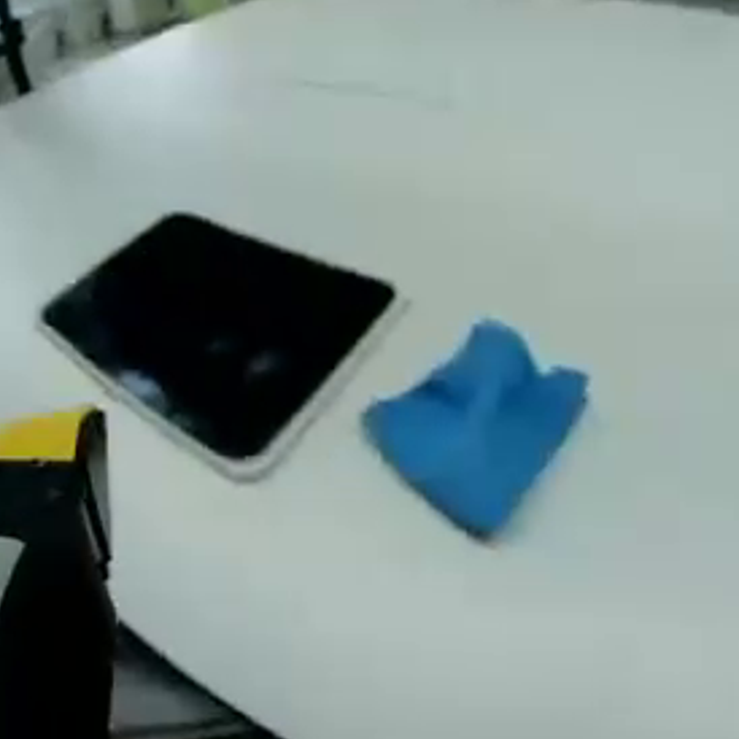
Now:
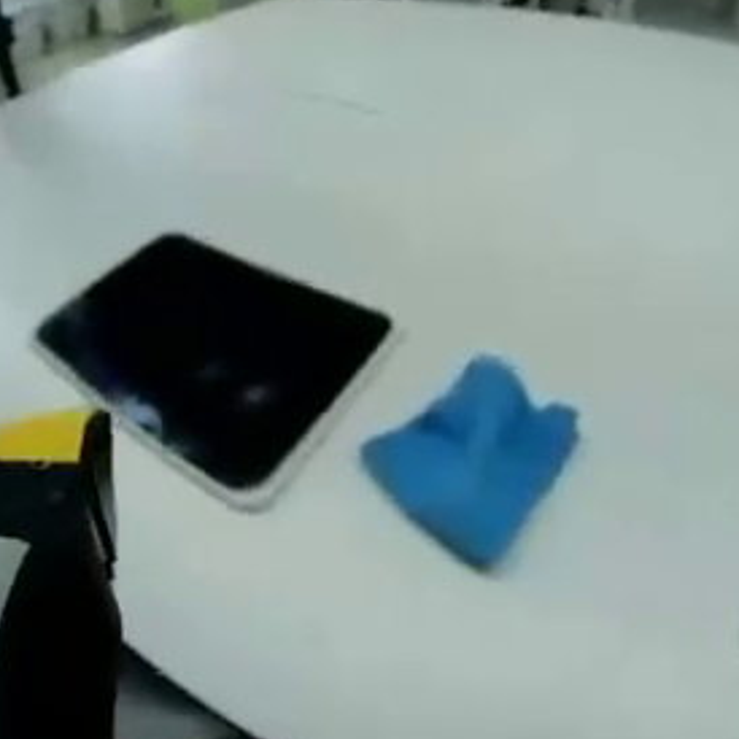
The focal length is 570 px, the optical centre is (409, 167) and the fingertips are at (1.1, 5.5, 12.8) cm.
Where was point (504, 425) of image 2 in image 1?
[508, 390]
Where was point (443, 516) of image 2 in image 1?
[444, 484]
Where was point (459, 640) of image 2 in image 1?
[458, 615]
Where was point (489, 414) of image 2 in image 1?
[492, 379]
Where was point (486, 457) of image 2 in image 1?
[488, 423]
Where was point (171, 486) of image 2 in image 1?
[170, 459]
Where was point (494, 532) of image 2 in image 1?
[497, 500]
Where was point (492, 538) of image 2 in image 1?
[494, 506]
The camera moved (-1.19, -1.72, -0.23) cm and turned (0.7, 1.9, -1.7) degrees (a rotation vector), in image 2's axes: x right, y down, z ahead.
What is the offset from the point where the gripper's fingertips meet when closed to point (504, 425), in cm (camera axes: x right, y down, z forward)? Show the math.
Same point in image 1: (508, 390)
Lens distortion: too large to triangulate
Depth by eye ≈ 27.0 cm
Right of the camera ≈ 4.9 cm
Down from the camera ≈ 13.3 cm
From the fingertips = (right, down, depth) - fingertips = (4.9, 13.3, 27.0) - (1.1, 5.5, 12.8) = (3.8, 7.8, 14.2) cm
Between the fingers? no
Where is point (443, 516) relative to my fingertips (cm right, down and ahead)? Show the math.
Same point in image 1: (444, 484)
Lens distortion: too large to triangulate
Depth by eye ≈ 22.9 cm
Right of the camera ≈ 1.6 cm
Down from the camera ≈ 16.3 cm
From the fingertips = (right, down, depth) - fingertips = (1.6, 16.3, 22.9) - (1.1, 5.5, 12.8) = (0.5, 10.8, 10.1) cm
Between the fingers? no
